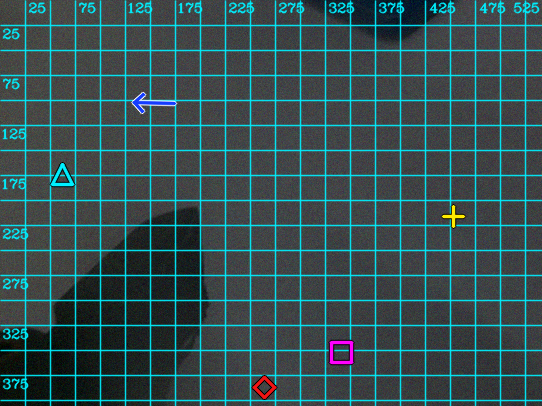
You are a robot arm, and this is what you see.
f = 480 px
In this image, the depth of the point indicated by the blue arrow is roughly 21.4cm.
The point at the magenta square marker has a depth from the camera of 13.5cm.
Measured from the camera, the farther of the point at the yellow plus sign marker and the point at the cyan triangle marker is the point at the cyan triangle marker.
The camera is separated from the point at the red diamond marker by 13.6cm.
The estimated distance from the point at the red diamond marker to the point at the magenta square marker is 2.4cm.
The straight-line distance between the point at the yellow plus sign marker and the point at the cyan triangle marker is 15.0cm.
